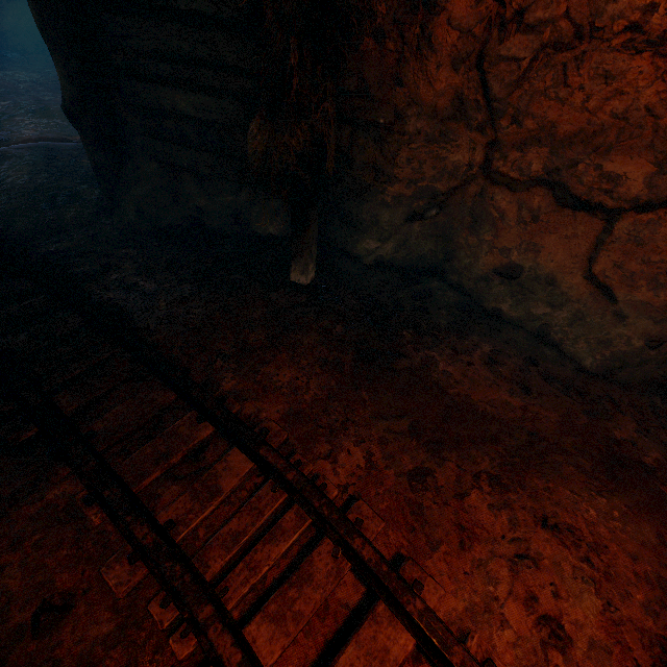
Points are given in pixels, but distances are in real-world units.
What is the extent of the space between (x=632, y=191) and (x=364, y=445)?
2.98 metres

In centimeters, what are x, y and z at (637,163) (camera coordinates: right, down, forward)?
(238, -133, 261)

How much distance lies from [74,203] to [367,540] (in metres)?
5.31

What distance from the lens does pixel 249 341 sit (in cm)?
292

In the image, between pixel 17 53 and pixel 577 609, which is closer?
pixel 577 609

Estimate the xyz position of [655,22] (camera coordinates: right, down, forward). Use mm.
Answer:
(2022, -1957, 2098)

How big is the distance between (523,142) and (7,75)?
14219mm

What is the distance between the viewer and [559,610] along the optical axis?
171cm

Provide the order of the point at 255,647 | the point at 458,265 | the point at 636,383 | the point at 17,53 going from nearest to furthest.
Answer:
1. the point at 255,647
2. the point at 636,383
3. the point at 458,265
4. the point at 17,53

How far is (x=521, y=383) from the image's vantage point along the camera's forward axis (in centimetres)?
312

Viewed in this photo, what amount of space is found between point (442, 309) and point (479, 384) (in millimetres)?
1044

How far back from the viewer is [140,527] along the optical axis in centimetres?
174

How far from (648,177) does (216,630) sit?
13.4 feet

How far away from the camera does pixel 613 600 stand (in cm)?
175

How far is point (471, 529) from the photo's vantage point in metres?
2.05

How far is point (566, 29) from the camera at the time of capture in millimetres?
2328

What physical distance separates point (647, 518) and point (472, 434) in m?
1.09

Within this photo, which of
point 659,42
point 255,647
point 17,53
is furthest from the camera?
point 17,53

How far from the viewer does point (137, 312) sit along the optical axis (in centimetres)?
312

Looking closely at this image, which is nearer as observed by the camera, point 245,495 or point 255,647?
point 255,647

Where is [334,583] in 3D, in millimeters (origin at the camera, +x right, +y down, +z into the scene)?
(3, 1295, 1730)

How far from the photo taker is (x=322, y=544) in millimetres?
1853

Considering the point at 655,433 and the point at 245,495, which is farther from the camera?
the point at 655,433
